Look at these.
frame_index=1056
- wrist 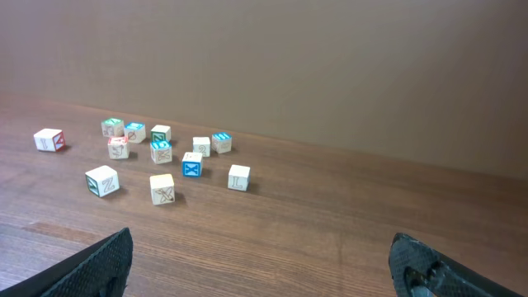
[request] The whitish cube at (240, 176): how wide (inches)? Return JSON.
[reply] {"result_in": 1.3}
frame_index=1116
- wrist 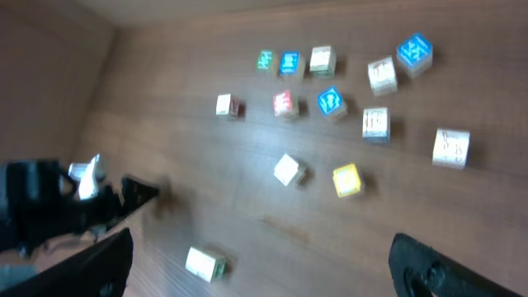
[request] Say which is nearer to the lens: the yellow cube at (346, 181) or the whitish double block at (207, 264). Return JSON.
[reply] {"result": "yellow cube"}
